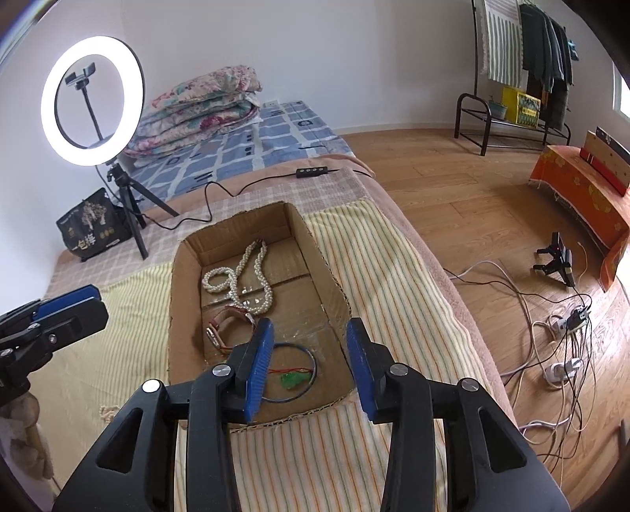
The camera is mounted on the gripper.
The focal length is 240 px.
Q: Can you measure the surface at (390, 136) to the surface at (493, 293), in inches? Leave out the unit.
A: 51.0
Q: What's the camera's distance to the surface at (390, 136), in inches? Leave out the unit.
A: 57.1
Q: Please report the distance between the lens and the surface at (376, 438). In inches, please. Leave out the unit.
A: 6.8
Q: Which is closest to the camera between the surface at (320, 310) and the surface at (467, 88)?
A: surface at (320, 310)
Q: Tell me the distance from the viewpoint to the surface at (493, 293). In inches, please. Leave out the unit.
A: 23.0
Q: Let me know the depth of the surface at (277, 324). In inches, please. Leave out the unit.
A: 10.6
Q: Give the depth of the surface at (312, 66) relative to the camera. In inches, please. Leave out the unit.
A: 46.0
